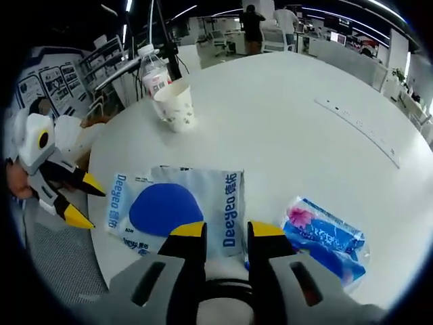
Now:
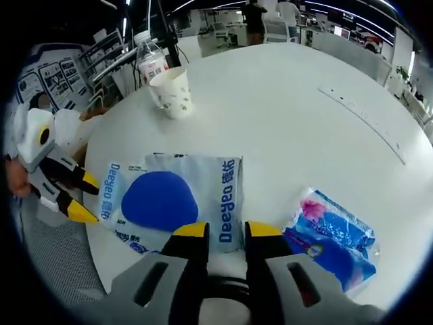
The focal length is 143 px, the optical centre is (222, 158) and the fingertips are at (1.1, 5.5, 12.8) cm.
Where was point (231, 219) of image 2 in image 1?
[234, 226]
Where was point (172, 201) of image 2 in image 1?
[179, 211]
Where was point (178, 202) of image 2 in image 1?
[184, 211]
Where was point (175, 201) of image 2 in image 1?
[182, 211]
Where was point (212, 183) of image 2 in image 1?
[217, 194]
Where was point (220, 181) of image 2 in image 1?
[223, 192]
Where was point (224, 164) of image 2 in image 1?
[227, 177]
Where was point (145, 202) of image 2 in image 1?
[152, 211]
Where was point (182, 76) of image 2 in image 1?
[185, 92]
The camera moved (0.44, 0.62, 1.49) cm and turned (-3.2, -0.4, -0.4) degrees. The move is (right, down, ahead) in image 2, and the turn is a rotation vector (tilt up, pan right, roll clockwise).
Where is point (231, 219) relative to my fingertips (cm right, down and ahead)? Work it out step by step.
Match in image 1: (234, 226)
Lens distortion: small
With the camera's turn undone = (234, 226) rotated by (3.2, 0.4, 0.4) degrees = (234, 217)
Disparity in x = 234 - 231 = 3 px, too small to triangulate
Estimated depth ≈ 11.6 cm
Right of the camera ≈ 0.8 cm
Down from the camera ≈ 5.3 cm
From the fingertips = (right, down, depth) - fingertips = (0.8, 5.3, 11.6) - (1.1, 5.5, 12.8) = (-0.3, -0.2, -1.2) cm
Between the fingers? yes
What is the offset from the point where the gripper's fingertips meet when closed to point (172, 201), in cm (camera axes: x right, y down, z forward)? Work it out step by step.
Match in image 1: (179, 211)
Lens distortion: small
With the camera's turn undone = (179, 211) rotated by (3.2, 0.4, 0.4) degrees = (181, 202)
Disparity in x = 181 - 172 = 9 px, too small to triangulate
Estimated depth ≈ 14.7 cm
Right of the camera ≈ -5.5 cm
Down from the camera ≈ 4.8 cm
From the fingertips = (right, down, depth) - fingertips = (-5.5, 4.8, 14.7) - (1.1, 5.5, 12.8) = (-6.6, -0.7, 1.9) cm
Between the fingers? no
